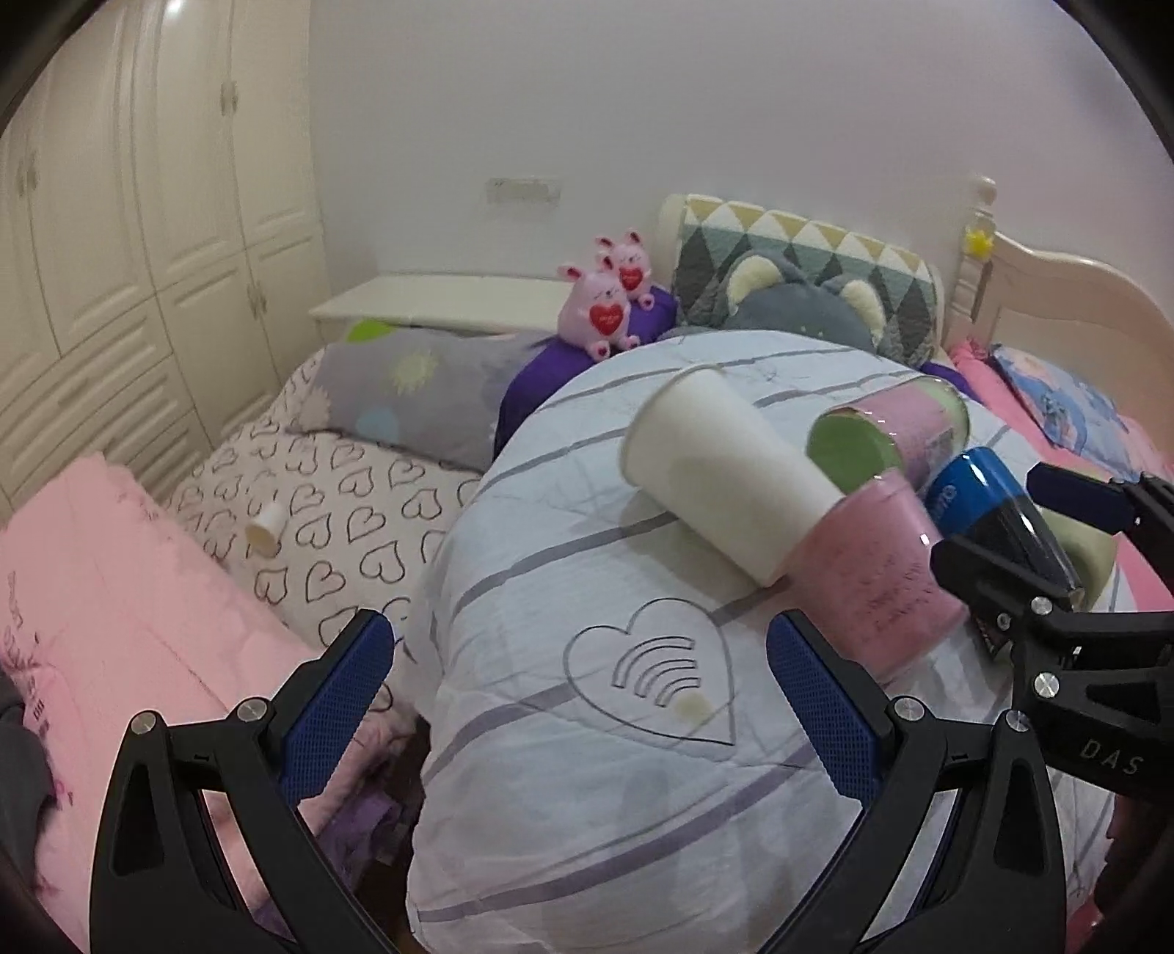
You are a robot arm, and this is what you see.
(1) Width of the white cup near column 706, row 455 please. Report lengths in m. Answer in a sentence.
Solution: The physical width of the white cup near column 706, row 455 comes out to 0.057 m.
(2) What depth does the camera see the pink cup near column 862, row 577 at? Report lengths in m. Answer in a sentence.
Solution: From the lens, the pink cup near column 862, row 577 is about 0.139 m away.
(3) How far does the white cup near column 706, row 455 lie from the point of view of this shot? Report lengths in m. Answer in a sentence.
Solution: From where the picture was taken, the white cup near column 706, row 455 is about 0.178 m away.
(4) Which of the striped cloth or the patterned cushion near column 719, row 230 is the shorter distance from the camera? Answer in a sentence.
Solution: Out of the striped cloth and the patterned cushion near column 719, row 230, closest to the camera is the striped cloth.
